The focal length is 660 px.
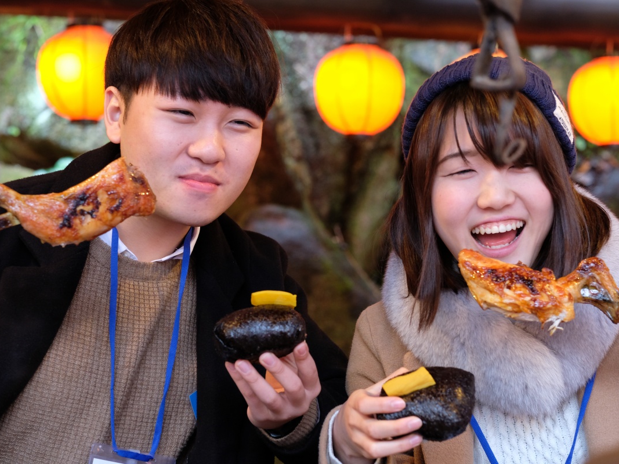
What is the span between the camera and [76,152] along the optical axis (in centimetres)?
892

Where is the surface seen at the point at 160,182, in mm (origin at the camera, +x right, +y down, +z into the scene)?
(-552, -184, 2435)

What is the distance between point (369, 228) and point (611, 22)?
4.79m

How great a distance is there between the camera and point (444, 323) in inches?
101

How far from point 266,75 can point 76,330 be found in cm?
126

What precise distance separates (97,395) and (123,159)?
1.04 m

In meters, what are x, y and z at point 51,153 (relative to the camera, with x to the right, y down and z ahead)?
(-3.54, -1.07, 9.04)

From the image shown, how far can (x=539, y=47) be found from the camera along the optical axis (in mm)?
9720

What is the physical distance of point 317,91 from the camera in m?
6.22

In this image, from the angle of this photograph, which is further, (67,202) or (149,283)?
(149,283)

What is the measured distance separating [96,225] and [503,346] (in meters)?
1.50

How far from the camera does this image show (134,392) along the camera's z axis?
2.65 m

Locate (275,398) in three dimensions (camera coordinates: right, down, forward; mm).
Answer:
(-119, 588, 2320)

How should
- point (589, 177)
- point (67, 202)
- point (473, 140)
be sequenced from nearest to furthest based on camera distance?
1. point (67, 202)
2. point (473, 140)
3. point (589, 177)

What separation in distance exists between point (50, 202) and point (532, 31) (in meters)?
4.79

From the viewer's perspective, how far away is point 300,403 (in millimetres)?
2424

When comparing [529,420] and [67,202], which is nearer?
[67,202]

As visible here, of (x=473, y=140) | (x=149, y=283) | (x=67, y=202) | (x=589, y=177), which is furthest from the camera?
(x=589, y=177)

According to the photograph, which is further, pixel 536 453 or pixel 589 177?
pixel 589 177

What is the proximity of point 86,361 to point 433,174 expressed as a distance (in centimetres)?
154

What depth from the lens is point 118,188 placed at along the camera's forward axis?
2013 mm

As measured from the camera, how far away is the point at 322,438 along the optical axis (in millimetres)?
2365

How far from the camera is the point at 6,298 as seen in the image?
8.02 ft
